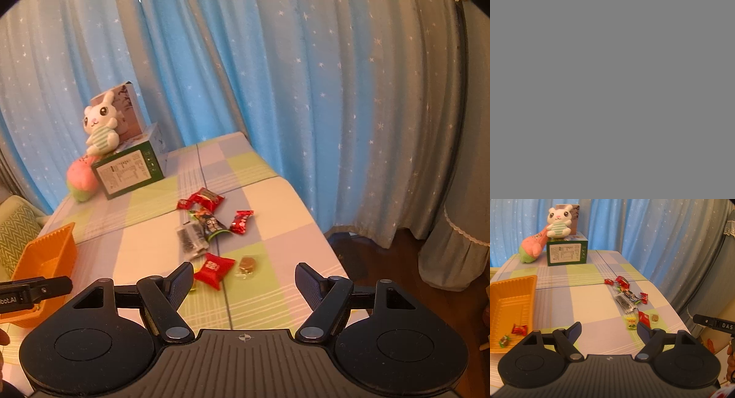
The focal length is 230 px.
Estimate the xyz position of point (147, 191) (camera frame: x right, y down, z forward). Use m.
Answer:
(-0.270, -0.056, 0.606)

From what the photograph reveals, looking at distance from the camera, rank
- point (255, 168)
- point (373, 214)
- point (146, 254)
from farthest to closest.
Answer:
point (373, 214), point (255, 168), point (146, 254)

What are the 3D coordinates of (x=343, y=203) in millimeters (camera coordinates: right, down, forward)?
(523, -46, 1137)

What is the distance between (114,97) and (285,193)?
600 mm

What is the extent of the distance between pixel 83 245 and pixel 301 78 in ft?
2.85

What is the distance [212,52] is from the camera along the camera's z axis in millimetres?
636

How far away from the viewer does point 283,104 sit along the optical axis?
0.82m

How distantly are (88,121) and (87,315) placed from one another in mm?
707

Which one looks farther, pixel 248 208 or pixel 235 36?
pixel 235 36

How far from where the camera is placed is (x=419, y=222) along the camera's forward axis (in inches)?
42.02

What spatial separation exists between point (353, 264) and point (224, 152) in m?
0.94

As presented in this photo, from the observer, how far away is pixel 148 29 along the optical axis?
58.5 centimetres

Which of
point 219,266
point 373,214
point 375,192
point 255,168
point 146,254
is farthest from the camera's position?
point 373,214

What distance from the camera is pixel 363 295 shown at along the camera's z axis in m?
0.08

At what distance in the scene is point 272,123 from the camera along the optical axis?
0.90 meters

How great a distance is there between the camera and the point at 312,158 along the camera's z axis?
3.015 ft

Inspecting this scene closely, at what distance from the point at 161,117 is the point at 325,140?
674mm

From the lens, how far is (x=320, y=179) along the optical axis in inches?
40.33

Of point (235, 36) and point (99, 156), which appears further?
point (235, 36)

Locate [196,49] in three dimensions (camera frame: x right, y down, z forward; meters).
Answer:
(-0.179, -0.611, 0.692)

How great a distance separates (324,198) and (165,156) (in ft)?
2.56

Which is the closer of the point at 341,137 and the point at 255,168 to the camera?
the point at 255,168

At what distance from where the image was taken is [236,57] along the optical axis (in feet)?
2.29
